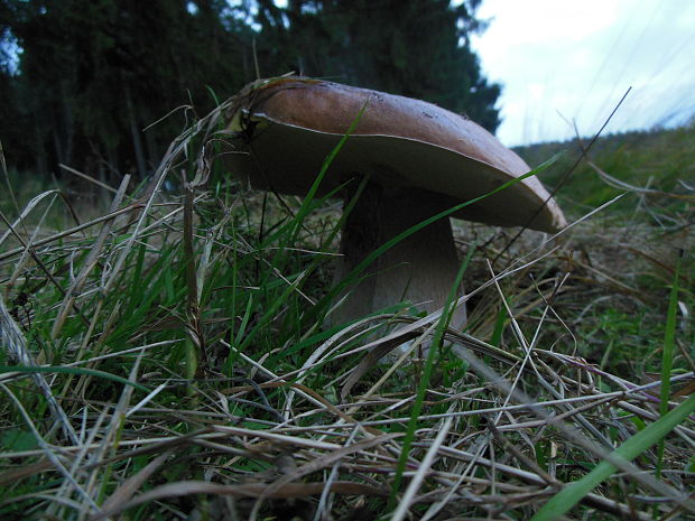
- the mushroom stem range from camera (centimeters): 24.0
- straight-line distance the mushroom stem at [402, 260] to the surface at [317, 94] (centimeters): 9.3
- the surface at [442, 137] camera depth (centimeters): 17.7
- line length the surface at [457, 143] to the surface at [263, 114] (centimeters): 7.2
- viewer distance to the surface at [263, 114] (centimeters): 18.0
